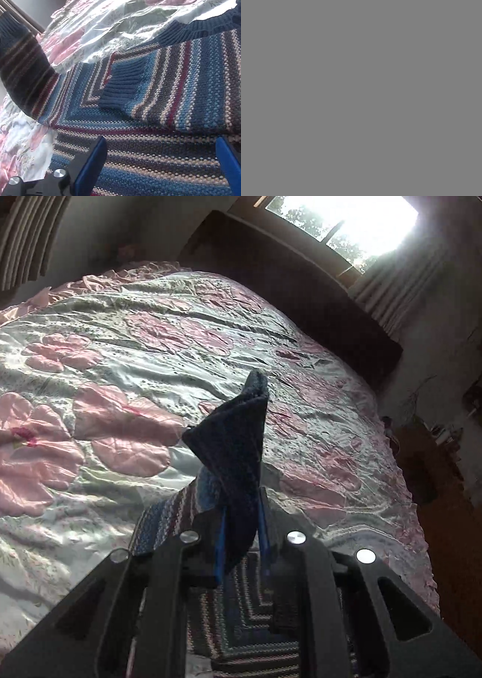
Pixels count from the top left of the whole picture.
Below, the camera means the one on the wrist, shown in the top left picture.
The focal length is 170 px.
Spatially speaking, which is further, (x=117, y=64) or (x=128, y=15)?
(x=128, y=15)

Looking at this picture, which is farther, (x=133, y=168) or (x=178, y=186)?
(x=133, y=168)

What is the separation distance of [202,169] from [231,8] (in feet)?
0.795

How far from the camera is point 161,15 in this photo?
0.328 metres

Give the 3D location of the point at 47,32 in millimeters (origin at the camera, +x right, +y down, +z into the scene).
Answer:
(-433, -356, 892)

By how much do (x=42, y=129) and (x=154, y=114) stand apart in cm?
30.9

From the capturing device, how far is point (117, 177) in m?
0.189

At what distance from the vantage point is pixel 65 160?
0.271 m

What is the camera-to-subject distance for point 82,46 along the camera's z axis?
19.44 inches

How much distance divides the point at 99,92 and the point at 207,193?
0.797ft

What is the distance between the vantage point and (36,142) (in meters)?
0.369

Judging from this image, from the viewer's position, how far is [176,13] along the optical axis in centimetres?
30.1

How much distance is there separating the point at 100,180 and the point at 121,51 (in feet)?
0.807

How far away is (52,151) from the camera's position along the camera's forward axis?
1.037 ft

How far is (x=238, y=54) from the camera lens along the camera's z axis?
0.516 feet

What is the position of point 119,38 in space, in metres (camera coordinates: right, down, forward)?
(-0.005, -0.143, 0.403)

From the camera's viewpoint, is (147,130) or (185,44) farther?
(185,44)

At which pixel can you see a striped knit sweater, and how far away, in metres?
(189, 102), 0.172 metres
